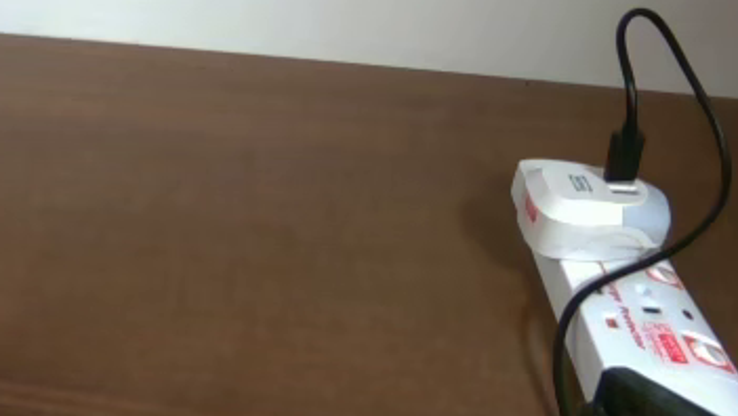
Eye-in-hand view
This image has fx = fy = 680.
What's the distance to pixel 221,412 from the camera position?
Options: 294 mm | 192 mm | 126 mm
294 mm
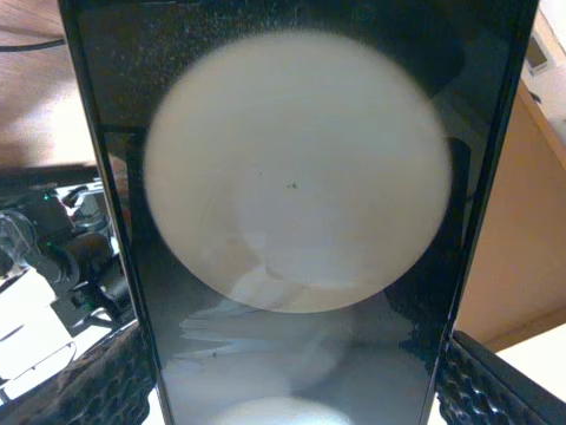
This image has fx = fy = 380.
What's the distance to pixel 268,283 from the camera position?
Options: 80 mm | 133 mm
80 mm
